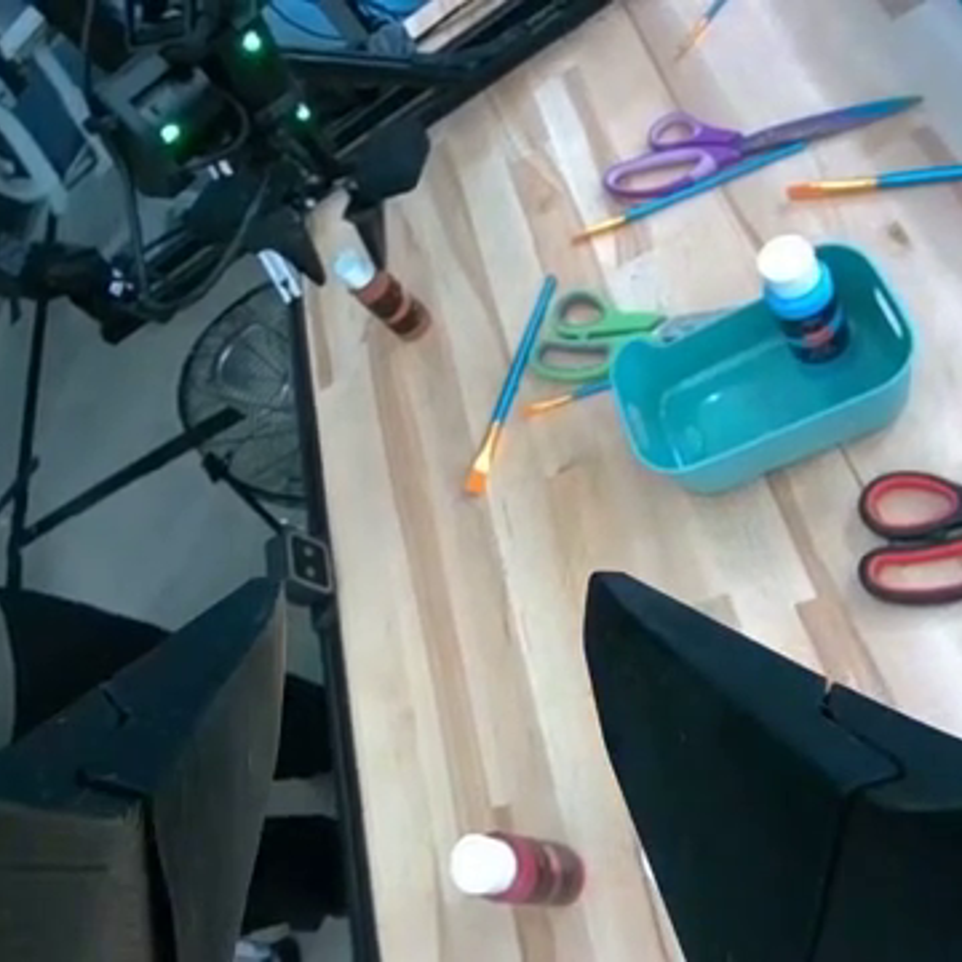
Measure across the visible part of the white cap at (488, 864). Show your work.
True span ≈ 3.3 cm
Edge pixels: (450, 864), (517, 864)
Span in pixels = 517 − 450 = 67 px
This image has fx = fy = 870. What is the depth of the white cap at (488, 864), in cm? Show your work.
Distance from the camera = focal length × true span / span in pixels = 870 × 3.3 / 67 = 42.9 cm
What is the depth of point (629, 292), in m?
0.631
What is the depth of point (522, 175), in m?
0.746
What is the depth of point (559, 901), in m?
0.479
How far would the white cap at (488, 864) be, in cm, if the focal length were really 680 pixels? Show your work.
Distance from the camera = focal length × true span / span in pixels = 680 × 3.3 / 67 = 33.5 cm
